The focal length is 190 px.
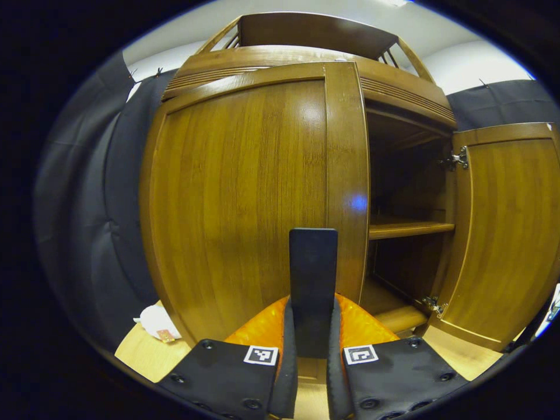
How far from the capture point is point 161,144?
197mm

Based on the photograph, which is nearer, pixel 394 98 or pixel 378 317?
pixel 394 98

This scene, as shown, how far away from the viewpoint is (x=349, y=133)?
0.459 feet

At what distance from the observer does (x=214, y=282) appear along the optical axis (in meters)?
0.196

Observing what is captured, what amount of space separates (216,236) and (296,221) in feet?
0.290

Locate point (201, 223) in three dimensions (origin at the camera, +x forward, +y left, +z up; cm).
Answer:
(19.3, 8.7, -1.6)

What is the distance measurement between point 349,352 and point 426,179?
1.418 ft

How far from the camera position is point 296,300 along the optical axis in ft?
0.385

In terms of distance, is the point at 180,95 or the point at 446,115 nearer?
the point at 180,95

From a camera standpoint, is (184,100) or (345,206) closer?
(345,206)

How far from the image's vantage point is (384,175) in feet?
1.676

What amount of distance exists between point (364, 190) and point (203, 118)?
200 millimetres

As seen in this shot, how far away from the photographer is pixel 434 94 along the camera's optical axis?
210mm

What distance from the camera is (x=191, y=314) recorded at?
207mm

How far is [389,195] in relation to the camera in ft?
1.593

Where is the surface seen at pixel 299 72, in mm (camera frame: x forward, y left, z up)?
(151, -13, 173)

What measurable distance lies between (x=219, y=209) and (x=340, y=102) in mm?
169

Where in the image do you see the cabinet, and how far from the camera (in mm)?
(263, 192), 180 mm
